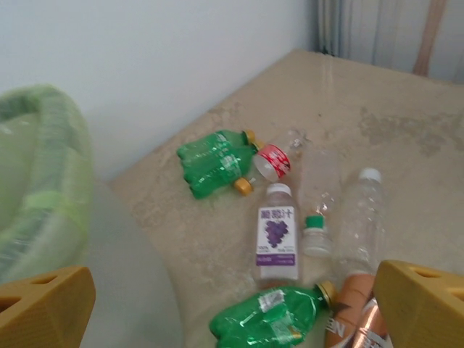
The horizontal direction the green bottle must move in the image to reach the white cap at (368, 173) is right.
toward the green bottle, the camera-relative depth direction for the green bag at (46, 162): farther
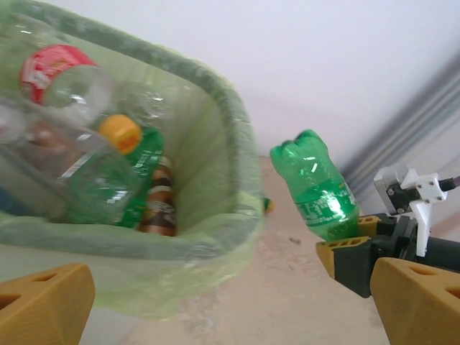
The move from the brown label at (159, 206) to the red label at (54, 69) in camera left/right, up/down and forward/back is 0.06 m left, 0.12 m up and 0.10 m back.
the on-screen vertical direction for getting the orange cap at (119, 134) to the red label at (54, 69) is up
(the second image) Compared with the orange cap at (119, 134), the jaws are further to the right in the image.
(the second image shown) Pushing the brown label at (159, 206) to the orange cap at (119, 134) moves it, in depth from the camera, closer
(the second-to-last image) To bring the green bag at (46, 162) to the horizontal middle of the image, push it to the right.
